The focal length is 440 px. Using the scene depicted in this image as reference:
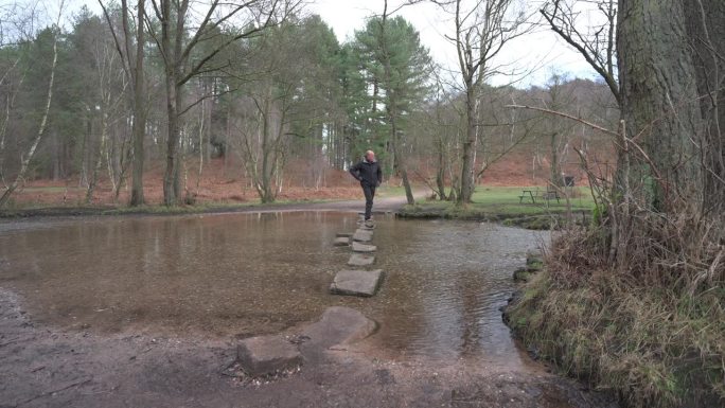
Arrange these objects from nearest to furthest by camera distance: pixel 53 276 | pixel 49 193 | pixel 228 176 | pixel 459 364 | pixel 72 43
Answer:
pixel 459 364, pixel 53 276, pixel 49 193, pixel 72 43, pixel 228 176

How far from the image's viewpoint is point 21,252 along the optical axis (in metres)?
8.37

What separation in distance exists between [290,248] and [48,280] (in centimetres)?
410

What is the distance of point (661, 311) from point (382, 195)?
3070 centimetres

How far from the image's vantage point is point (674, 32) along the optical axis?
437cm

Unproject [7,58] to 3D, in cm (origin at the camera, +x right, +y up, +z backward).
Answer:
(-1530, 627, -1917)

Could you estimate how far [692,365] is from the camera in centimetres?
302

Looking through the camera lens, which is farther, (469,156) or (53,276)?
(469,156)

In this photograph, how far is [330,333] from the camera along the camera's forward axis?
427 centimetres

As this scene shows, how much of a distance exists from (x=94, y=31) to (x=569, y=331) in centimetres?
2992

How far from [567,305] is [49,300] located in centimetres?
564

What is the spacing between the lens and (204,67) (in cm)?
1972

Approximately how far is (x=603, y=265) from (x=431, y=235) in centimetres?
723

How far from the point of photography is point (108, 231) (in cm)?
1166

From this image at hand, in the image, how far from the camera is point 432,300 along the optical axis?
552cm

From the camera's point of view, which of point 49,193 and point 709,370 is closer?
point 709,370

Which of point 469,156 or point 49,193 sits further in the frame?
point 49,193

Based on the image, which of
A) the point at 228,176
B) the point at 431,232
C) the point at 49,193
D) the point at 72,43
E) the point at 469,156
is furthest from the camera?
the point at 228,176

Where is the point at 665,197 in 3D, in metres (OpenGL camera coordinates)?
(2.72, 0.06, -4.00)

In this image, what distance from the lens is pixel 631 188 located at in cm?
425

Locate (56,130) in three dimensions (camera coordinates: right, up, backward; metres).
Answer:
(-25.55, 6.11, -37.12)

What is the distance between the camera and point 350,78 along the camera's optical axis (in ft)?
146

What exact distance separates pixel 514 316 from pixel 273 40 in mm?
20364
